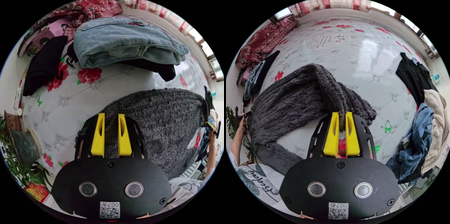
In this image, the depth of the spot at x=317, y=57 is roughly 9.2 inches.
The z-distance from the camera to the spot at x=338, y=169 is 1.6 inches.
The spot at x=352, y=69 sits 8.8 inches from the camera.
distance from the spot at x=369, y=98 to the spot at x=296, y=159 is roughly 15.1 inches
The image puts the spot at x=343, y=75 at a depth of 8.8 inches.
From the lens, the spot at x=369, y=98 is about 8.6 inches away.
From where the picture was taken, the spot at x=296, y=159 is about 8.1 inches away.
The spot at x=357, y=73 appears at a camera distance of 8.7 inches.
